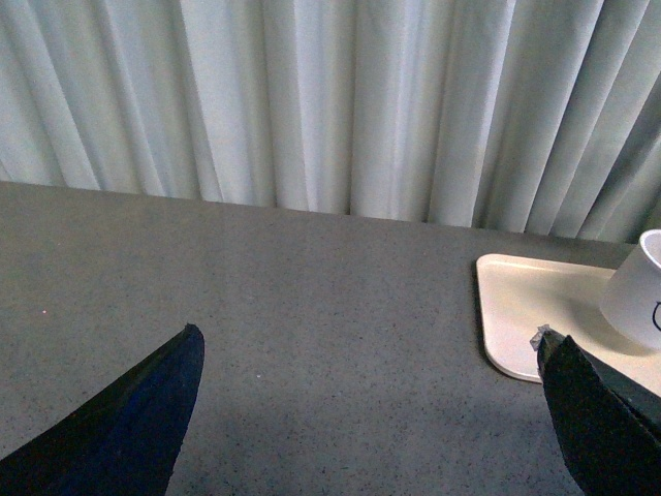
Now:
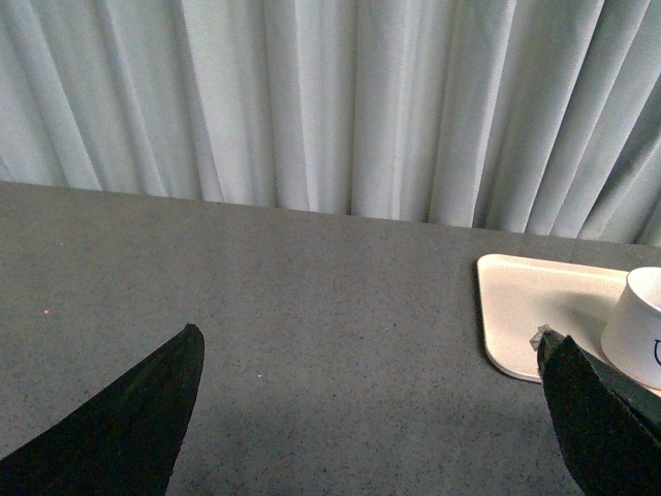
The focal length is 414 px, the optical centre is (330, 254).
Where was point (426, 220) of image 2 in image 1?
[424, 220]
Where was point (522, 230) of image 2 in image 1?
[521, 230]
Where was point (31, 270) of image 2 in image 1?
[29, 270]
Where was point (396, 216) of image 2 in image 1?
[394, 216]
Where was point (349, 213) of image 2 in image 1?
[348, 213]
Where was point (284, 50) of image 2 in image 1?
[283, 49]
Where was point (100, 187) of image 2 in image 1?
[99, 187]
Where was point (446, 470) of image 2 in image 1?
[446, 471]
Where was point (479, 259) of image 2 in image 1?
[478, 259]
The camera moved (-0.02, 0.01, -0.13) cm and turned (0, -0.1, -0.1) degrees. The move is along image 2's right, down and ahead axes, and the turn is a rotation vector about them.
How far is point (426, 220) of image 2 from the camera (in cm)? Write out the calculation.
Match in image 1: (424, 220)
Lens distortion: small
With the camera's turn undone = (424, 220) rotated by (0, 0.1, 0.1) degrees = (425, 220)
Parallax in x = 425 − 426 = -1 px, too small to triangulate
Estimated depth ≈ 72.2 cm
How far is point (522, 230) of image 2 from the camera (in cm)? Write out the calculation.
Match in image 1: (521, 230)
Lens distortion: small
With the camera's turn undone = (521, 230) rotated by (0, 0.1, 0.1) degrees = (522, 230)
Parallax in x = 522 − 522 = 0 px, too small to triangulate
Estimated depth ≈ 67.8 cm
